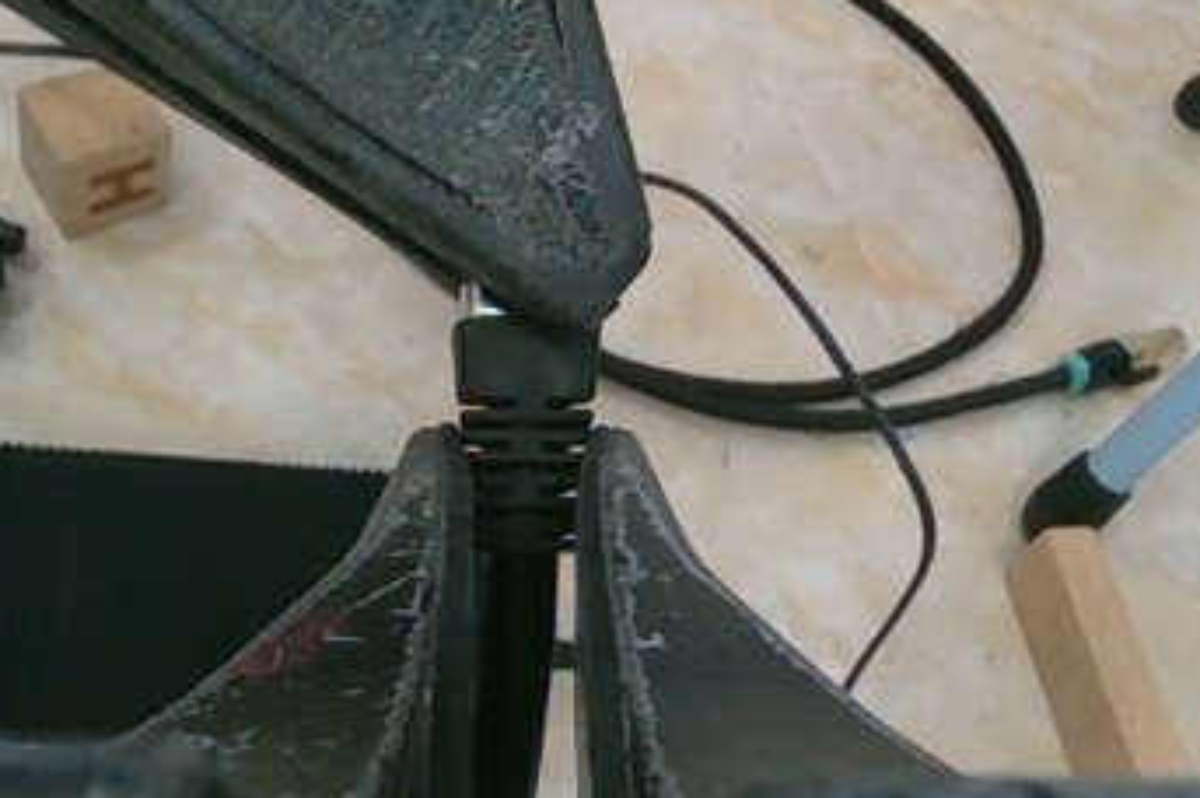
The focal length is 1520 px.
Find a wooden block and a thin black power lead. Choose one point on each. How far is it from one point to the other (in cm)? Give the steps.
Wooden block: at (92, 124), depth ≈ 38.6 cm
Thin black power lead: at (925, 575), depth ≈ 39.5 cm
Gap across the image ≈ 24.4 cm
Depth gap = 39.5 − 38.6 = 0.9 cm
Total distance = √(gap across the image² + depth gap²) = √(24.4² + 0.9²) = 24.4 cm
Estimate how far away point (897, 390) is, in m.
0.43
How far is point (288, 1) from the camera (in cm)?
13.1
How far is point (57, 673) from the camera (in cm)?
29.8
